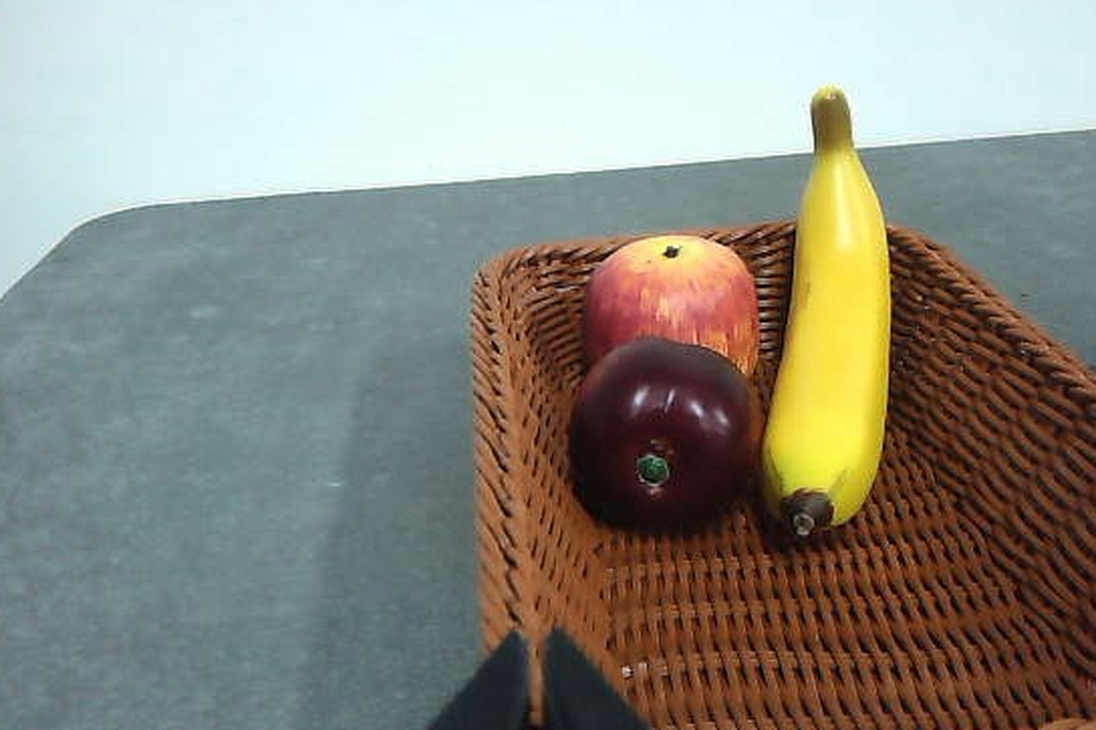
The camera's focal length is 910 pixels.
Q: Using the wicker basket at (939, 668) as the origin, is the banana up or down along the image's vertical axis?
A: up
Q: Given a 3 cm finger opening, is the maroon fruit at (667, 422) too wide? Answer yes or no.
A: yes
Q: Looking at the frame, which way is the apple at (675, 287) from the maroon fruit at (667, 422), up or down?
A: up
Q: Is the banana too big across to fit between gripper fingers set to 1.7 cm? Answer yes or no.
A: yes
Q: Keeping the camera still, which direction would the banana have to move to be centred left-to-right in the image? Answer left or right.
A: left
Q: To end up at the wicker basket at (939, 668), should the maroon fruit at (667, 422) be nudged left or right?
A: right
Q: When the wicker basket at (939, 668) is moved to the apple, does it go right or left in the photo?
A: left
